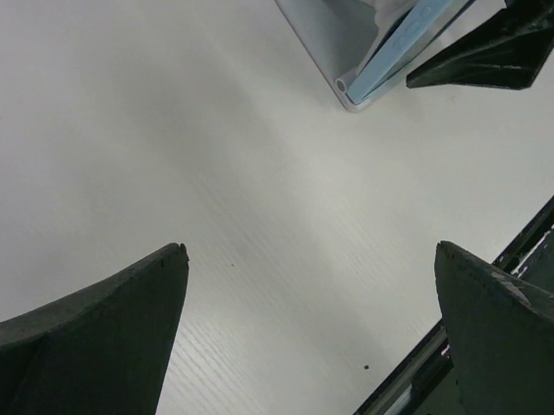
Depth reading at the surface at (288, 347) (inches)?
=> 12.3 inches from the camera.
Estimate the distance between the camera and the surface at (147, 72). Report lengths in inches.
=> 10.9 inches or so.
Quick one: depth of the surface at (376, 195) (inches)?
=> Looks like 13.0 inches.
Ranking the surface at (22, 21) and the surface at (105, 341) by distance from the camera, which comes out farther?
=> The surface at (22, 21) is deeper.
